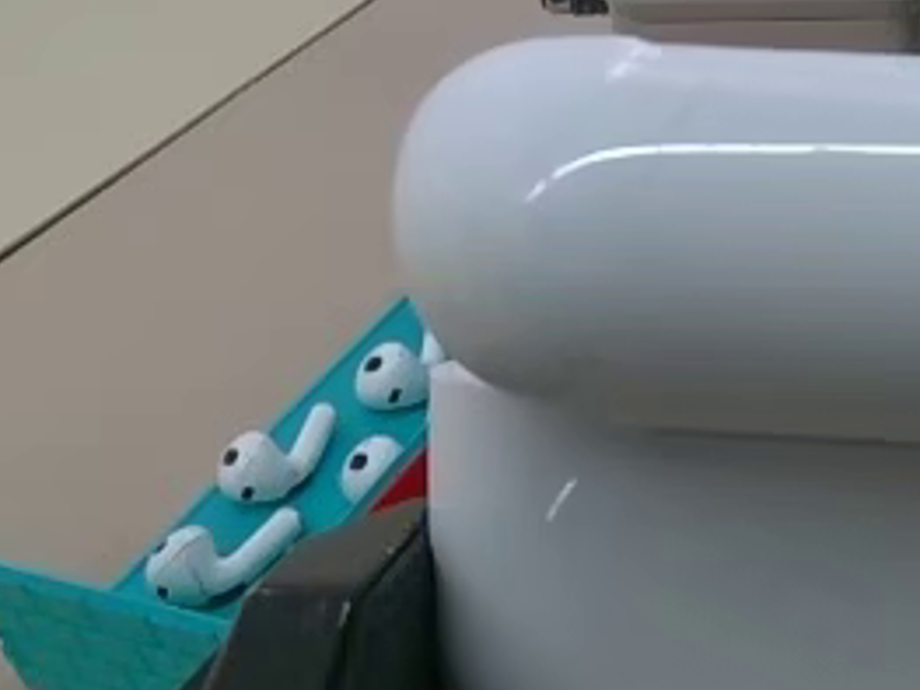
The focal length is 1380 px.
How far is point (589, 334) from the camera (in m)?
0.075
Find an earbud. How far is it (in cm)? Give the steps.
Pixel: (260, 471)
Edge pixels: (217, 483), (325, 442)
Apparent span = √((325 - 217)² + (483 - 442)²) = 116 px
Physical span ≈ 2.3 cm
Depth = focal length · physical span / apparent span = 1380 · 2.3 / 116 = 27.4 cm
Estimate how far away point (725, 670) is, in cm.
8.9
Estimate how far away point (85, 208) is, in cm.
42.5
